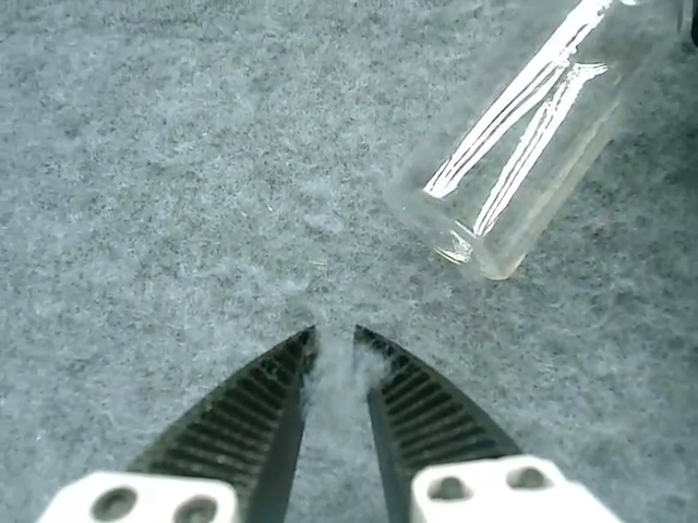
What is the depth value of the surface at (190, 175) in inches? Answer in a sentence.
Answer: As far as I can tell, the surface at (190, 175) is 7.0 inches from the camera.
Camera-to-surface at (353, 228) range in inches? Answer in a sentence.
Answer: The camera sees the surface at (353, 228) at a depth of 6.4 inches.
How far does the camera sit from the surface at (170, 196) in inches? Answer in a sentence.
Answer: In camera coordinates, the surface at (170, 196) has a depth of 6.9 inches.
How much distance lies between the surface at (185, 335) and the surface at (599, 351), point to point in inches? Answer in a sentence.
Answer: The estimated distance from the surface at (599, 351) to the surface at (185, 335) is 5.0 inches.
